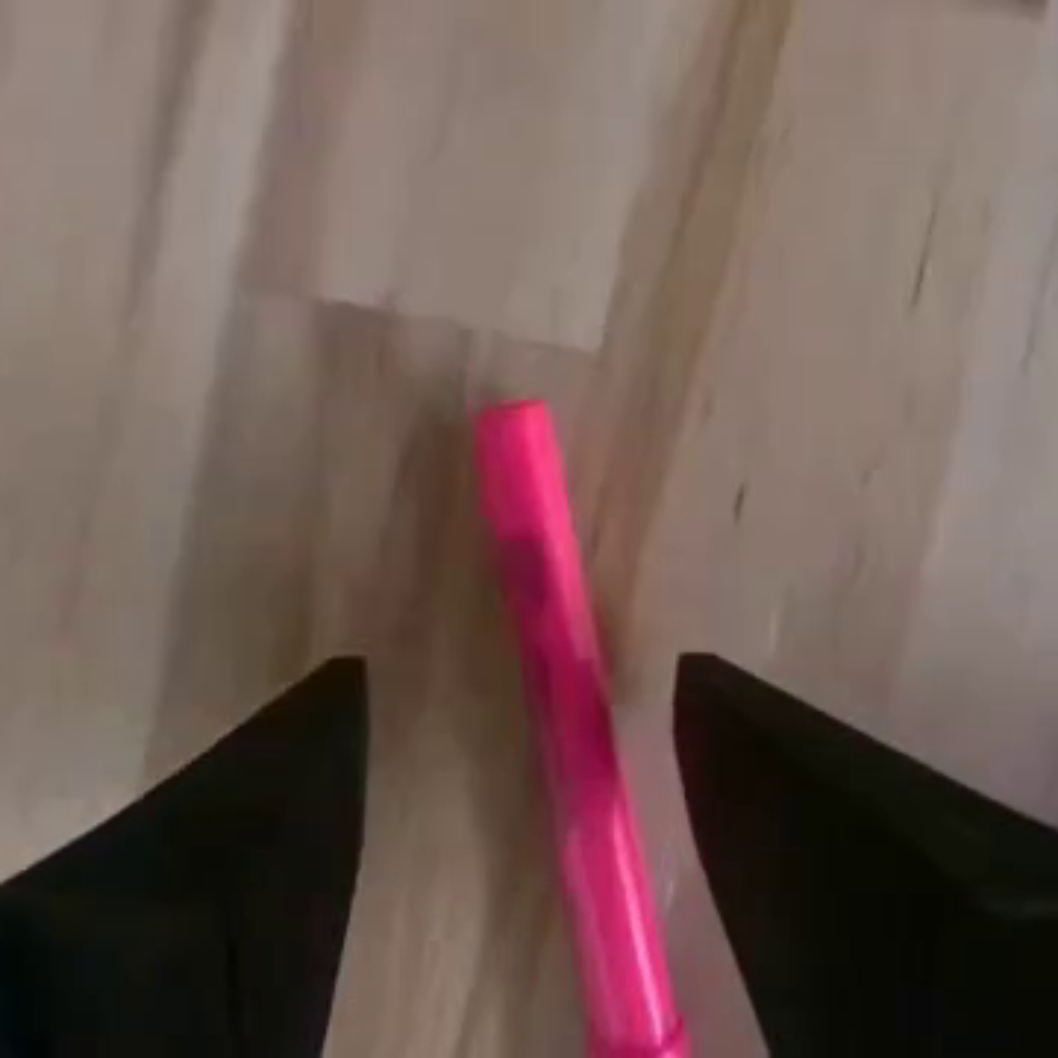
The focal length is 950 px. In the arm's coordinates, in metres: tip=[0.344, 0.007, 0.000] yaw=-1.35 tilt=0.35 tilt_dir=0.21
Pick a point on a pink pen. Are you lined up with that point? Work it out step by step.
Pink pen: at (624, 938)
Where the gripper would land: (536, 686)
Offset right in the image ≈ 0.011 m
Offset up in the image ≈ -0.030 m
Image right, in the arm's axes = (cos(yaw), sin(yaw)) = (cos(-1.35), sin(-1.35)) = (0.219, -0.976)
Image up, in the arm's axes = (-sin(yaw), cos(yaw)) = (0.976, 0.219)
Move = offset right × image right + offset up × image up = 0.011 × (0.219, -0.976) + (-0.030) × (0.976, 0.219) = (-0.027, -0.017) m
Goal = tip + move = (0.344, 0.007) + (-0.027, -0.017) = (0.317, -0.010) m
Length of the move = √((-0.027)² + (-0.017)²) = 0.032 m
Lined up (within 0.02 m)? 0.032 ≥ 0.02, so no
